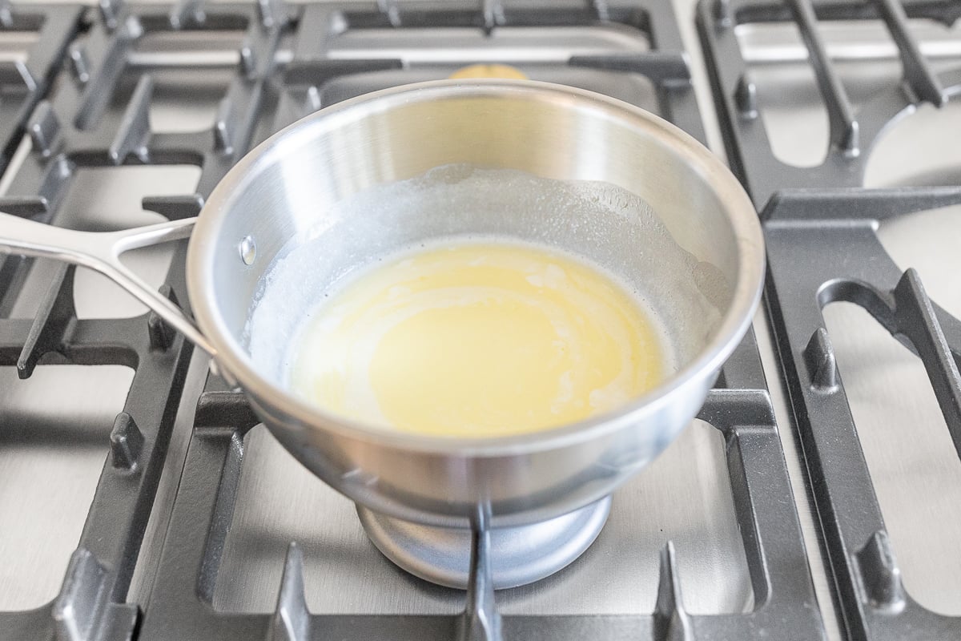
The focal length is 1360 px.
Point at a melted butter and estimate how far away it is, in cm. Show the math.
Pixel: (477, 343)
Opposite edges: (296, 348), (657, 337)
Span in the image = sqrt((657 - 296)^2 + (348 - 337)^2) = 361 px
True span ≈ 12.0 cm
Distance from the camera = focal length * true span / span in the image = 1360 * 12.0 / 361 = 45.2 cm
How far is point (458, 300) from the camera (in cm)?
47.1
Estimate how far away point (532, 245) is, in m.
0.488
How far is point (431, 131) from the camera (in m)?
0.447
